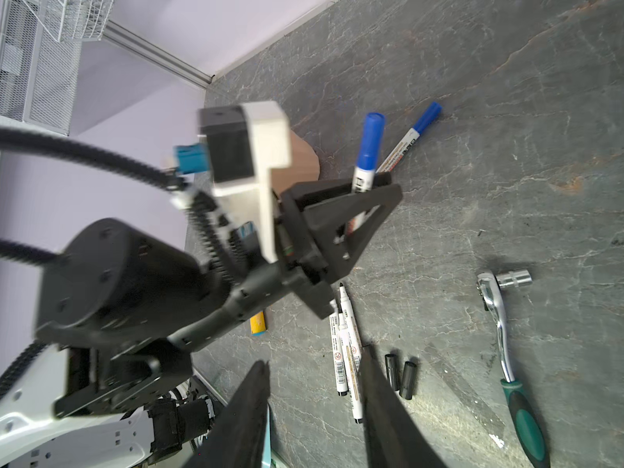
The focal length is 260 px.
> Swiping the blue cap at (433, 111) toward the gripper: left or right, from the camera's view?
left
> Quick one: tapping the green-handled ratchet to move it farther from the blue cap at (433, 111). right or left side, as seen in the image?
left
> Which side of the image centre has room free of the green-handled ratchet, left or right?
left
